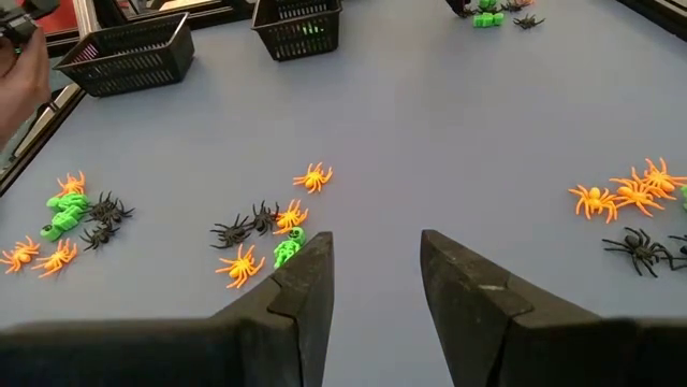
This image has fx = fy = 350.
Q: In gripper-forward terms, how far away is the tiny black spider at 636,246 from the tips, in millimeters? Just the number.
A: 95
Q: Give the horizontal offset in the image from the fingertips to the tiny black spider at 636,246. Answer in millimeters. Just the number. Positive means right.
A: 172
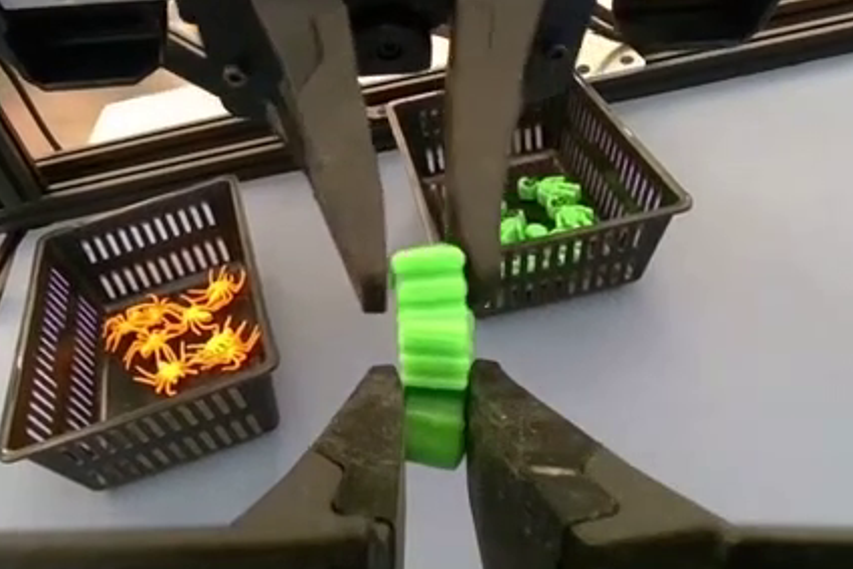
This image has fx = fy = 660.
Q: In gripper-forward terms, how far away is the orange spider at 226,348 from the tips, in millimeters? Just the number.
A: 200
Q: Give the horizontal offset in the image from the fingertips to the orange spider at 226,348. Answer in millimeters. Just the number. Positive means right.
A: -82
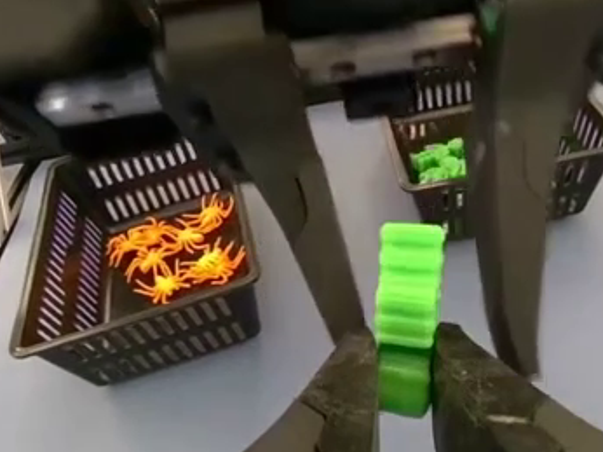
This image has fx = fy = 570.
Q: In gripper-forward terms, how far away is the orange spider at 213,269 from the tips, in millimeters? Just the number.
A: 203
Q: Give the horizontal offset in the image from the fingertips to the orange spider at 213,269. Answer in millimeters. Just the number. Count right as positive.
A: -87
